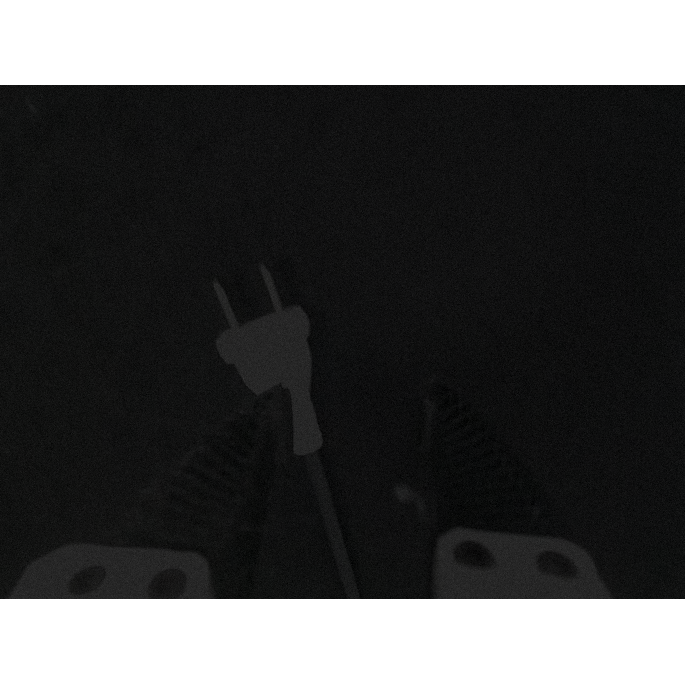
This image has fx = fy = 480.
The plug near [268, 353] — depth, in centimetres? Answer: 13.5
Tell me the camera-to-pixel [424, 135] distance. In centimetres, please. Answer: 12.7
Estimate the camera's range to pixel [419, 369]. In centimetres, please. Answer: 14.6
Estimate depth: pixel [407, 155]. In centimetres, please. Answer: 12.8
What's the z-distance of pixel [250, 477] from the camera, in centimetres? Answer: 9.7
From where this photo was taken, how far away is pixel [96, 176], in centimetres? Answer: 12.3
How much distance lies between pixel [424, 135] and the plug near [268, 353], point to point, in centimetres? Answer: 7.1
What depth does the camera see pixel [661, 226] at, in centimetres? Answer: 14.0
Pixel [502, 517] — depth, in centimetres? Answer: 8.6
